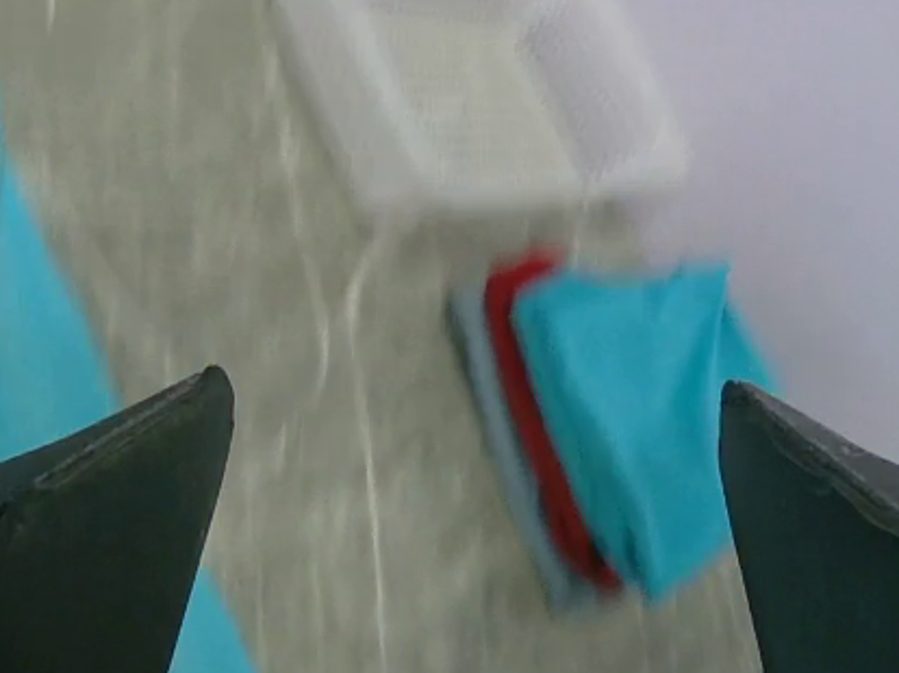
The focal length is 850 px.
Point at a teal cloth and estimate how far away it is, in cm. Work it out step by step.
Pixel: (630, 354)
Opposite edges: (608, 276), (718, 553)
Span in pixels = sqrt((718 - 608)^2 + (553 - 276)^2) = 298 px
Physical span: about 21.2 cm
Depth = focal length * physical span / span in pixels = 850 * 21.2 / 298 = 60.5 cm
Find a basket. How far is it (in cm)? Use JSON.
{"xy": [472, 61], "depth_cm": 81.3}
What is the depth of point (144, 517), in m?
0.12
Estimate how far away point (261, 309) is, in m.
0.53
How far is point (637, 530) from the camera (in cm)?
53.0
